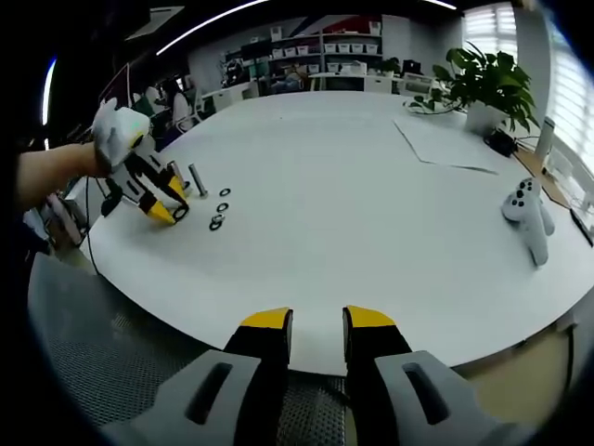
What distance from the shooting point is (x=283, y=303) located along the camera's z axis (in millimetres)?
157

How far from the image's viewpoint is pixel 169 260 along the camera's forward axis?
19.8cm

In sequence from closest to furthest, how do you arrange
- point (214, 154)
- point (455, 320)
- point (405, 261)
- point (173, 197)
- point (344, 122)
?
point (455, 320) → point (405, 261) → point (173, 197) → point (214, 154) → point (344, 122)

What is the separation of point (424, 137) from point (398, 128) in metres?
0.075

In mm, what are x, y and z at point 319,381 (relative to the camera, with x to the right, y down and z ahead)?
(8, 118, 107)

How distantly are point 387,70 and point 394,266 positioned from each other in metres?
3.467

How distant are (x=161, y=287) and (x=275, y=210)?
17.4cm

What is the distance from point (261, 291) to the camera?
6.55 inches

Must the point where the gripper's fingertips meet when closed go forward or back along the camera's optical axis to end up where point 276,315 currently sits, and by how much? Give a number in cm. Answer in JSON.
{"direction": "back", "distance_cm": 3.2}

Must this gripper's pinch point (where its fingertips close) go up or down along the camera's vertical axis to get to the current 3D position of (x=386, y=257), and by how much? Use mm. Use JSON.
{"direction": "up", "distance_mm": 19}

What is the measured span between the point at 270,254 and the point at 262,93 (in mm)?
4275

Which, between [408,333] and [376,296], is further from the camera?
[376,296]

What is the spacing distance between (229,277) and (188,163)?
36.6 cm

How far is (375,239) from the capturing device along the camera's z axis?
195 mm

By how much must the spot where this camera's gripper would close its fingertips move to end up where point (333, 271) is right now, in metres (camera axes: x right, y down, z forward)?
(0.011, -0.009, 0.047)

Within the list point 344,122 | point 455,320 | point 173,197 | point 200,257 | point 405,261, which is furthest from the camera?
point 344,122

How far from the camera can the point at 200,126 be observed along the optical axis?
0.681 metres

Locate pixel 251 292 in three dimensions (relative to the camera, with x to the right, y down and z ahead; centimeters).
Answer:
(-5.4, 6.6, 16.6)

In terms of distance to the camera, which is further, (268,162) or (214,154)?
(214,154)

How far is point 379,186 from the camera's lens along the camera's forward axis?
0.257m

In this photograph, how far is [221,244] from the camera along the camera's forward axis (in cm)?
20.9

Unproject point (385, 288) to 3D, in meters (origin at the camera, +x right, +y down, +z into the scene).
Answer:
(0.067, 0.060, 0.156)

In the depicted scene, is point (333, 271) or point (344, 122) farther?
point (344, 122)

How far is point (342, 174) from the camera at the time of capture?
0.933 feet

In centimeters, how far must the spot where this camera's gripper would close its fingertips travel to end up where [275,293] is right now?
5.6

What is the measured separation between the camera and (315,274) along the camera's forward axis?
6.86 inches

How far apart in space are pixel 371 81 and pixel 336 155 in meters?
2.763
